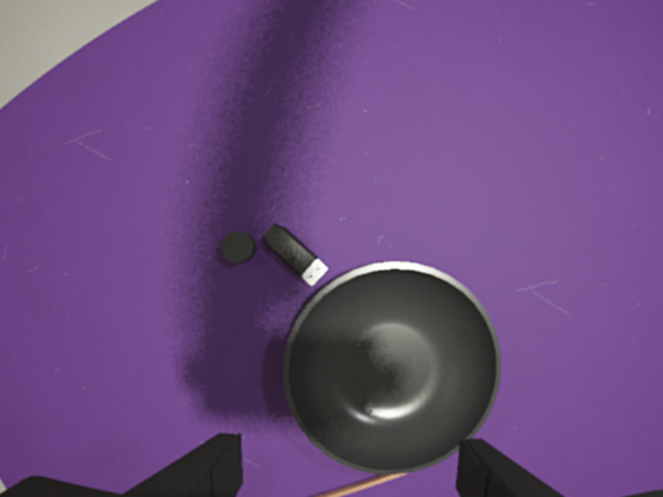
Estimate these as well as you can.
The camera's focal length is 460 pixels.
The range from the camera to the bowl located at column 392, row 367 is twenty-seven centimetres.
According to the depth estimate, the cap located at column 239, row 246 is twenty-seven centimetres from the camera.
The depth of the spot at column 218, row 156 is twenty-eight centimetres.
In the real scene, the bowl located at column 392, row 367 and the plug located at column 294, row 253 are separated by nine centimetres, point to point.
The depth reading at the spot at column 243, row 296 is twenty-eight centimetres.
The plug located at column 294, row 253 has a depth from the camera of twenty-seven centimetres.
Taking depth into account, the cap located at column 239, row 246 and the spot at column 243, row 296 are three centimetres apart.
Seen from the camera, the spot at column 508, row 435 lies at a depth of twenty-seven centimetres.
